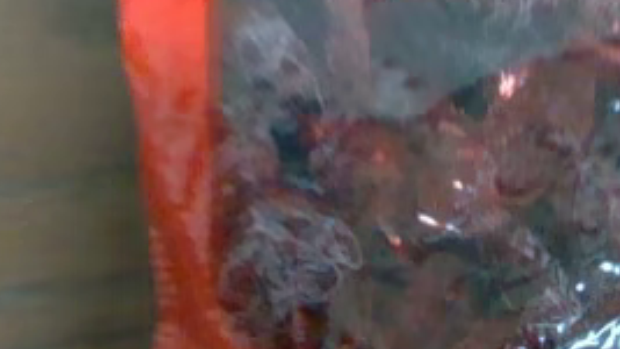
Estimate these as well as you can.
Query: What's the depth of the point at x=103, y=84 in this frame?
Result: The scene depth at the point at x=103, y=84 is 141 mm.
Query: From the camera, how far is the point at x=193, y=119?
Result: From where the picture was taken, the point at x=193, y=119 is about 110 mm away.
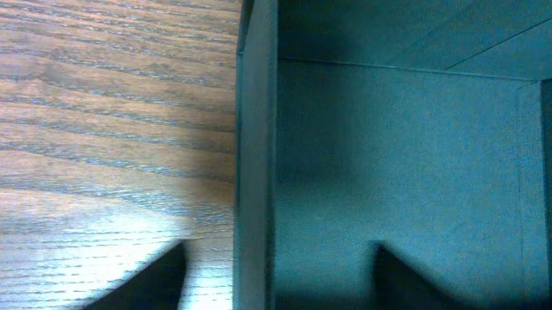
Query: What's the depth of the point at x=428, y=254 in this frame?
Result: The scene depth at the point at x=428, y=254 is 159 mm.
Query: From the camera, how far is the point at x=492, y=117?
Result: From where the picture was taken, the point at x=492, y=117 is about 172 mm away.
